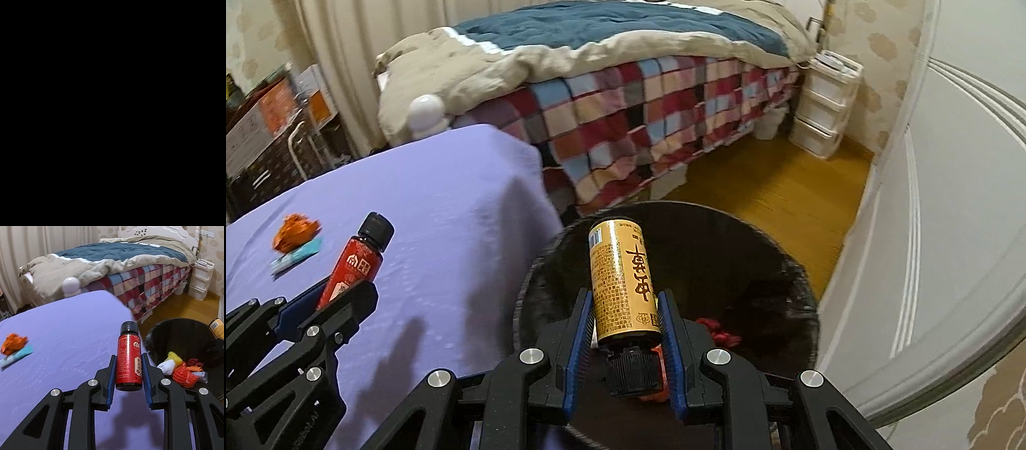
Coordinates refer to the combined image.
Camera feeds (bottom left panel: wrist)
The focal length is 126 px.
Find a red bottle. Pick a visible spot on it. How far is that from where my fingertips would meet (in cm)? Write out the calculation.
Where the fingertips would meet: at (128, 360), depth: about 13.1 cm
Red bottle: at (128, 360), depth: about 10.4 cm
Forward = object depth - fingertip depth = 10.4 - 13.1 = -2.7 cm
Right of the fingertips: about 0.1 cm
Down from the fingertips: about -0.7 cm
Straight-line distance = sqrt(forward^2 + right^2 + down^2) = sqrt((-2.7)^2 + 0.1^2 + (-0.7)^2) = 2.8 cm
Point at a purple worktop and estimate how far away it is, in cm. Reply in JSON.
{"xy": [55, 333], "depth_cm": 22.2}
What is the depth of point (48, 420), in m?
0.04
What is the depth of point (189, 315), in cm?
132.2
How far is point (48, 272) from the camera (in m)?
0.47
